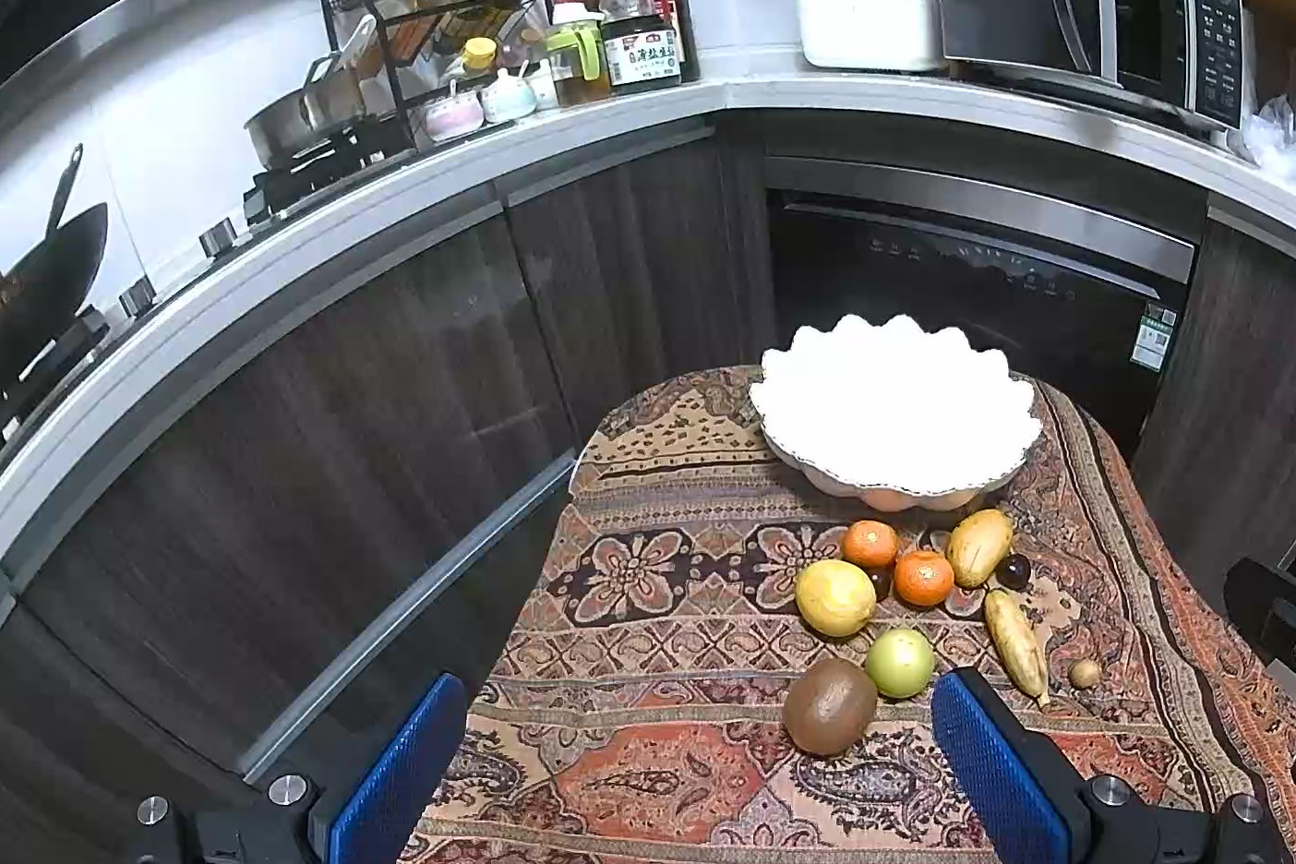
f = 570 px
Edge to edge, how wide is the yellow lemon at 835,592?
~5.9 cm
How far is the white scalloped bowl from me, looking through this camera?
~58.6 cm
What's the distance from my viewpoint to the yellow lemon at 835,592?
~38.9 cm
